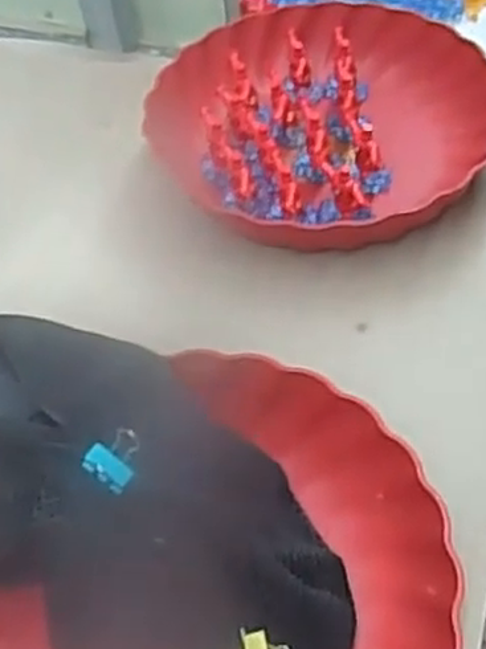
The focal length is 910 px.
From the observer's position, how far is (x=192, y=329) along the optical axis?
58.1 cm

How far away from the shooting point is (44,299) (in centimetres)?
58.0

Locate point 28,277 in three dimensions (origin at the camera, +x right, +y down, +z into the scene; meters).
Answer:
(-0.135, -0.030, 0.587)

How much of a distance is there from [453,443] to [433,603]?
0.108m

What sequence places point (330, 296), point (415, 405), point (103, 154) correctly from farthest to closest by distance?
point (103, 154), point (330, 296), point (415, 405)

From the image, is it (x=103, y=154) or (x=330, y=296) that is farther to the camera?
(x=103, y=154)

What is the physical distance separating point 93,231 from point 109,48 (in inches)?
7.92

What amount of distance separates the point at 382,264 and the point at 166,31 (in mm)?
306

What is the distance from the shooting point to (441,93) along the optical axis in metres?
0.662

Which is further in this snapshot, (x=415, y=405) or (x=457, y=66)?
(x=457, y=66)

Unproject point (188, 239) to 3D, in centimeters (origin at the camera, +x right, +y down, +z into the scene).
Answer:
(-3.7, -5.9, 62.4)

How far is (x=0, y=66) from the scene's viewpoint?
771mm

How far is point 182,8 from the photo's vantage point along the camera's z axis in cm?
74.6

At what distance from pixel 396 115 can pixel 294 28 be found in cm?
10.4

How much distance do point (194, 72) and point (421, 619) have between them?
425 millimetres

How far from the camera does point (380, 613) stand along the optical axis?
42.8 centimetres

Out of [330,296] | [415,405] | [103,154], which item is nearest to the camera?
[415,405]

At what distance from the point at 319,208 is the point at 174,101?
13.7 centimetres

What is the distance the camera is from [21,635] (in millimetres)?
439

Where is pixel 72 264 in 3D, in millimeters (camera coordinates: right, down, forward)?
(-111, -40, 602)

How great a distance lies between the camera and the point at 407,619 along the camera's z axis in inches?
16.64

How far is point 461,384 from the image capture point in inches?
20.81

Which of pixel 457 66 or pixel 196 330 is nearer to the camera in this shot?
pixel 196 330
